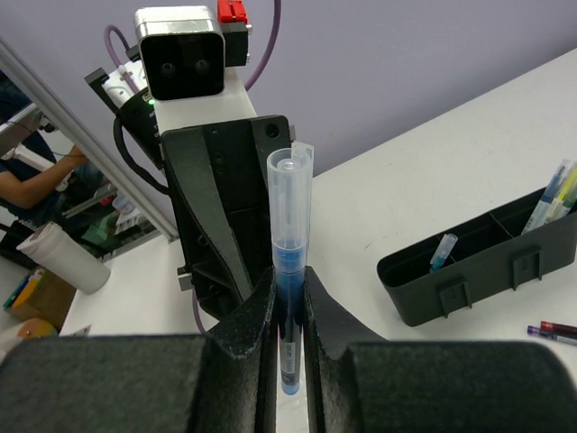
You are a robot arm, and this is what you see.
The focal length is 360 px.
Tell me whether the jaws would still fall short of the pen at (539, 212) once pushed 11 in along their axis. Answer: No.
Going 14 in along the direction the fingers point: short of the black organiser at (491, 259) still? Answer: No.
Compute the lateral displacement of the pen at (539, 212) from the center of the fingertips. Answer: 11.5 in to the right.
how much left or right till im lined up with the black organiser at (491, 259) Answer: 9.0 in to the right.
